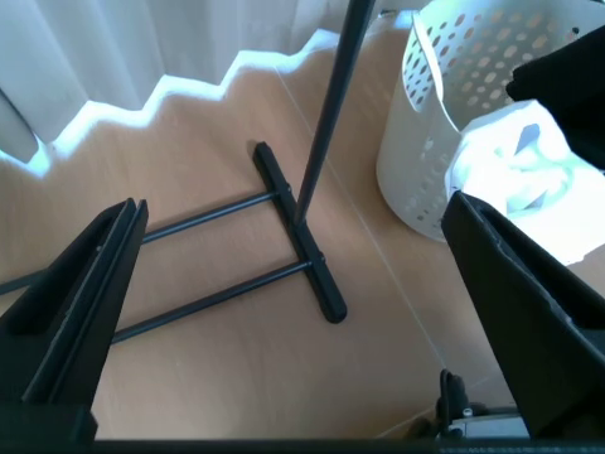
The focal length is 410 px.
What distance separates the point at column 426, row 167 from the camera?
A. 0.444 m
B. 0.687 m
B
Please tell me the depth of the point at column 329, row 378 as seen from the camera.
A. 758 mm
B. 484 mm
A
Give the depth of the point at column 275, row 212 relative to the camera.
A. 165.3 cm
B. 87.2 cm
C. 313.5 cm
B
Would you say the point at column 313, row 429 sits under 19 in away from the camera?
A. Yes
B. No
B
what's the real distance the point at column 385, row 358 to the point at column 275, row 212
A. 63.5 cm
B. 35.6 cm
B
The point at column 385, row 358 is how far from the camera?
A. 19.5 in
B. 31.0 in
B
